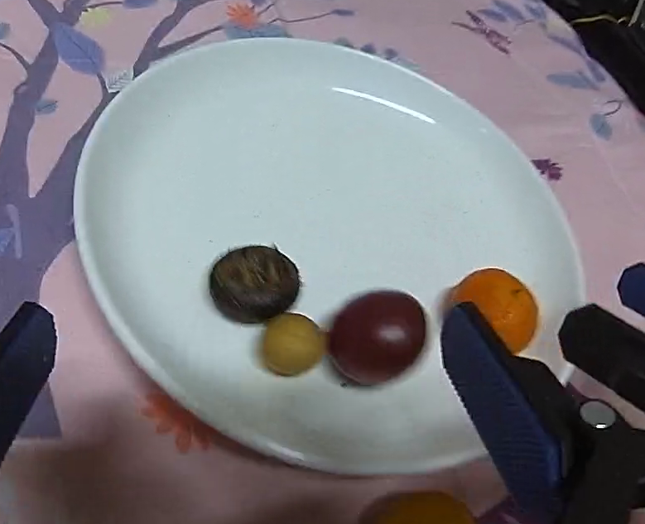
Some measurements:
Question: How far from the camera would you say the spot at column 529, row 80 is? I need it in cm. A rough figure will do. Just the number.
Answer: 43

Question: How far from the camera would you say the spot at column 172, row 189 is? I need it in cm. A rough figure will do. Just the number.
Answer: 23

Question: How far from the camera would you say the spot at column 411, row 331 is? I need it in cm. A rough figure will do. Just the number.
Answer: 19

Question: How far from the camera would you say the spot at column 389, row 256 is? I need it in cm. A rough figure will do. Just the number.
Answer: 26

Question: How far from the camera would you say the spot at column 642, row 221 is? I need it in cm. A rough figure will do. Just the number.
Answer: 35

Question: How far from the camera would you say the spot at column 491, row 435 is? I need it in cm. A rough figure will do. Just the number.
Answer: 9

